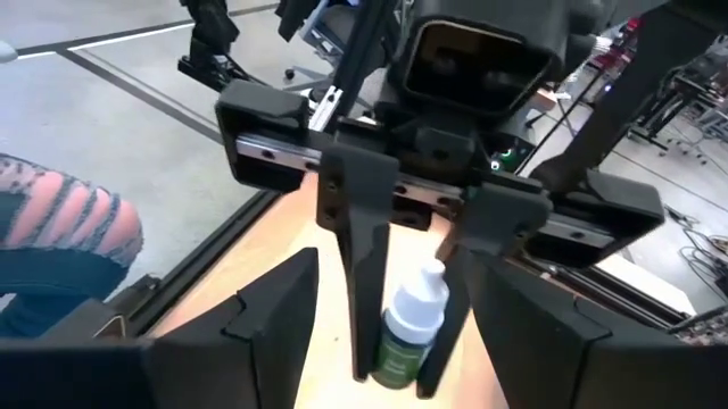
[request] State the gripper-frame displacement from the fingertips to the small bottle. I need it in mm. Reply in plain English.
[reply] Head 5 millimeters to the right, 15 millimeters down and 5 millimeters back.
